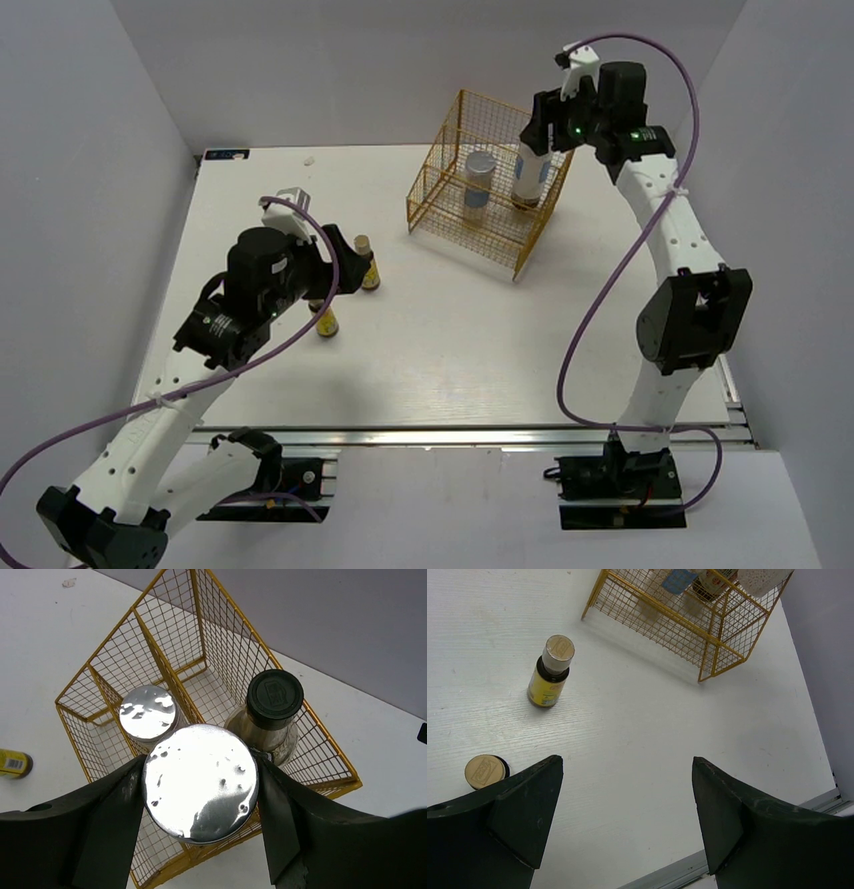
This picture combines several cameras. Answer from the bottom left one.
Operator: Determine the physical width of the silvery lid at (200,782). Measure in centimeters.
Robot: Approximately 5.6 cm.
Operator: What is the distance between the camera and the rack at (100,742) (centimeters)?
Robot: 44.5 cm from the camera.
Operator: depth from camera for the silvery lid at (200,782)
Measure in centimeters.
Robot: Maybe 12.5 cm.
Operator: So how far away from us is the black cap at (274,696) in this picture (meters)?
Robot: The depth is 0.145 m.
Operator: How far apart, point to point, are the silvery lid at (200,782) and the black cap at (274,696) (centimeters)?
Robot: It's about 6.3 cm.
